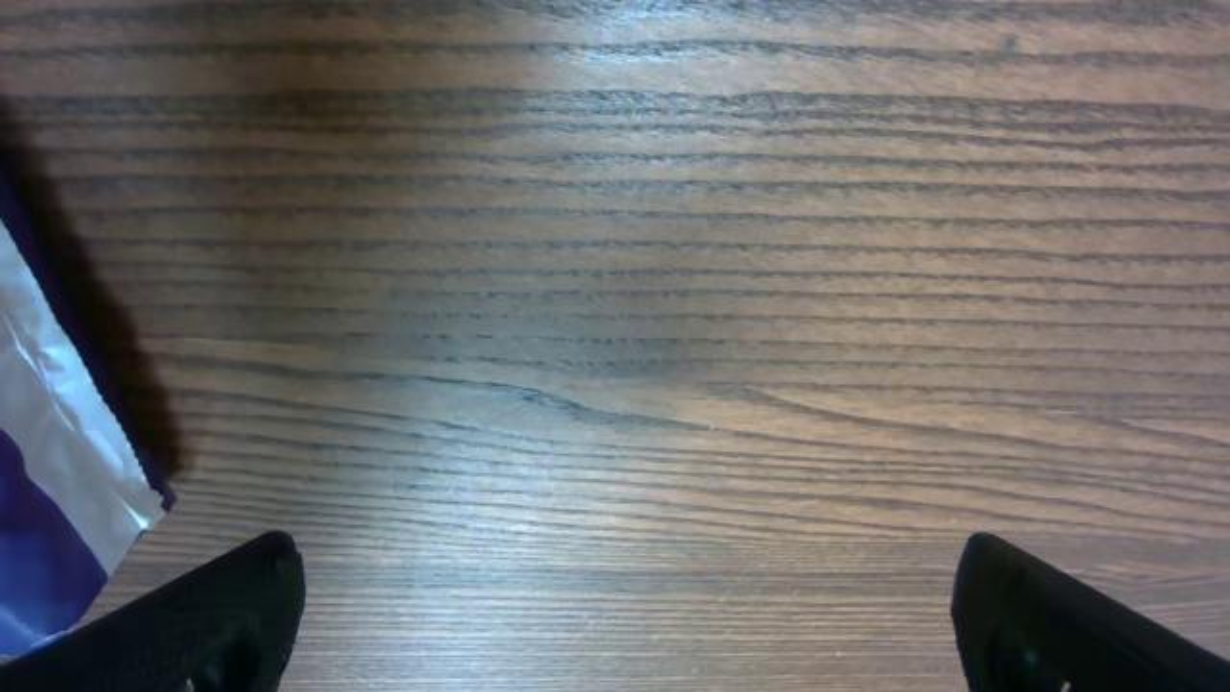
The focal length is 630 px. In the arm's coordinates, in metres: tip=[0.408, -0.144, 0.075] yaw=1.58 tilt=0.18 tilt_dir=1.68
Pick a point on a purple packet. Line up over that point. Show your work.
Purple packet: pixel (83, 496)
Going straight down, the gripper lands at: (561, 345)
Error right in the picture: about -0.103 m
Error up in the picture: about -0.012 m
Picture right, in the arm's axes = (cos(yaw), sin(yaw)) = (cos(1.58), sin(1.58)) = (-0.009, 1.000)
Picture up, in the arm's axes = (-sin(yaw), cos(yaw)) = (-1.000, -0.009)
Move = error right * picture right + error up * picture up = -0.103 * (-0.009, 1.000) + (-0.012) * (-1.000, -0.009) = (0.013, -0.103) m
New position = tip + move = (0.408, -0.144) + (0.013, -0.103) = (0.421, -0.247) m
Distance to move = sqrt(0.013^2 + (-0.103)^2) = 0.104 m
Lined up already (within 0.02 m)? 0.104 >= 0.02, so no
